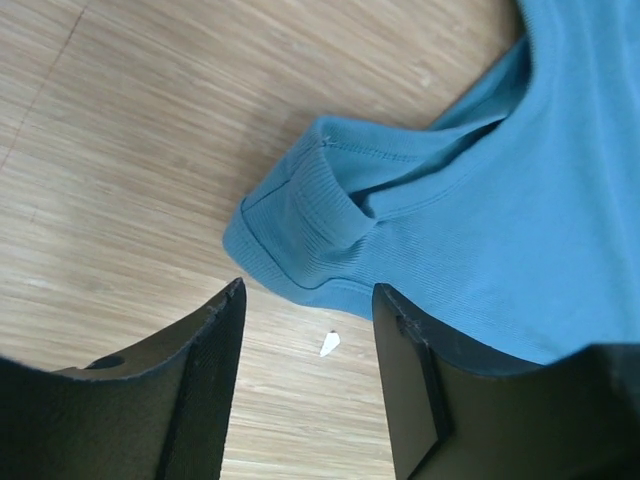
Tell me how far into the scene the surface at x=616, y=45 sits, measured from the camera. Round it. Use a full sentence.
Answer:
The range from the camera to the surface at x=616, y=45 is 24cm.
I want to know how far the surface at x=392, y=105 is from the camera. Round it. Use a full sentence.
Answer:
The camera is separated from the surface at x=392, y=105 by 21cm.
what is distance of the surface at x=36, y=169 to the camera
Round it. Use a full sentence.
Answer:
From where the picture was taken, the surface at x=36, y=169 is about 16cm away.
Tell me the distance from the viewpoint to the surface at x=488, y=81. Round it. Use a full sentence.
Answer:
The surface at x=488, y=81 has a depth from the camera of 22cm.
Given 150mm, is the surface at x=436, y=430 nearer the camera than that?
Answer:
Yes
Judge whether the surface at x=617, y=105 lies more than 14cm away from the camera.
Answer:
Yes
